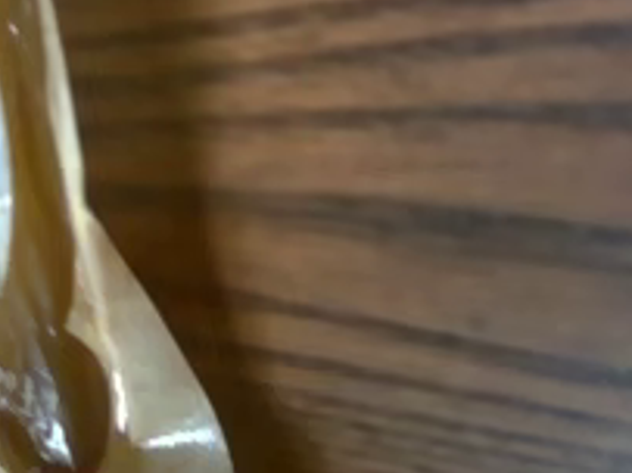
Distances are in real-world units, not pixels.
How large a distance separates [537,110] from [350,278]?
0.85 inches

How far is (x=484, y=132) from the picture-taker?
7.5 cm

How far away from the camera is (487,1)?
0.234 ft

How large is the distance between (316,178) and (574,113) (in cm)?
2.1

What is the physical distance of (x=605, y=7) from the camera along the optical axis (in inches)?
2.67

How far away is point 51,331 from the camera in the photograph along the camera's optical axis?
0.080 metres

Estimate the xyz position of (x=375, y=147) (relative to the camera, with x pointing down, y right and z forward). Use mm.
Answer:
(-7, 4, 80)

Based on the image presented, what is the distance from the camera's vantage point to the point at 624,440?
0.080m

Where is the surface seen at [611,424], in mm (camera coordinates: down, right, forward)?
(14, 21, 80)

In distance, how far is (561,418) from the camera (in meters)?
0.082

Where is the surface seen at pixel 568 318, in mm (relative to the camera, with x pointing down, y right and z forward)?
(6, 18, 78)

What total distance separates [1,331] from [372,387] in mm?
33

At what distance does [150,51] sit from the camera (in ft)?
0.287

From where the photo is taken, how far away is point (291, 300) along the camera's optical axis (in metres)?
0.091

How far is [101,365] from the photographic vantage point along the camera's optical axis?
8.0 cm

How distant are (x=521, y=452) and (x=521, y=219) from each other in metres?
0.021

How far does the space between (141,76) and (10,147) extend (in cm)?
1.7
